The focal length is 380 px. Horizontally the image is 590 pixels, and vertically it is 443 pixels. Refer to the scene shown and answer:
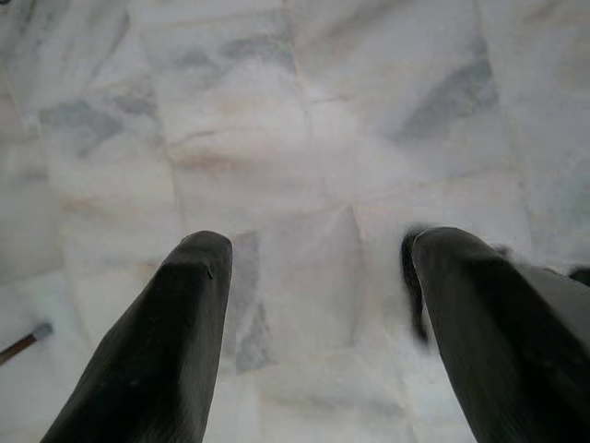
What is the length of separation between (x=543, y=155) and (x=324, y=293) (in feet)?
1.383

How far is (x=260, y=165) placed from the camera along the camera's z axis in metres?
0.674

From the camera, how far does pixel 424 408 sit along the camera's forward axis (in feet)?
2.056

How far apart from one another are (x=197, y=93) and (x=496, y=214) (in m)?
0.564

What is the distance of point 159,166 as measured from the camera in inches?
27.73

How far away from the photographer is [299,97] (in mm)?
664

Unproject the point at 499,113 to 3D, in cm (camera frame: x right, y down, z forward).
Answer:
(32.6, -17.5, 61.3)

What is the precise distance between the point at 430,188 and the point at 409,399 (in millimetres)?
355

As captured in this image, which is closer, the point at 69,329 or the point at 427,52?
the point at 427,52

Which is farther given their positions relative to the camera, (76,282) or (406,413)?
(76,282)

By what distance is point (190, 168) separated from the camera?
27.36 inches

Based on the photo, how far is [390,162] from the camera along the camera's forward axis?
0.637 meters

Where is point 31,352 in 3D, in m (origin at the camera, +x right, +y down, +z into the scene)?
(-0.546, 0.267, 0.762)

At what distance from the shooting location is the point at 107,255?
0.725 m

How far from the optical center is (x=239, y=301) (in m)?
0.675

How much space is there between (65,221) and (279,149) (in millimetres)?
458

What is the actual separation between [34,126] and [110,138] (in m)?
0.187

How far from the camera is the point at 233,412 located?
675mm

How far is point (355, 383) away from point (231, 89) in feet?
1.848

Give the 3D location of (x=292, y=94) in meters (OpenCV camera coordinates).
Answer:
(-0.012, -0.223, 0.666)
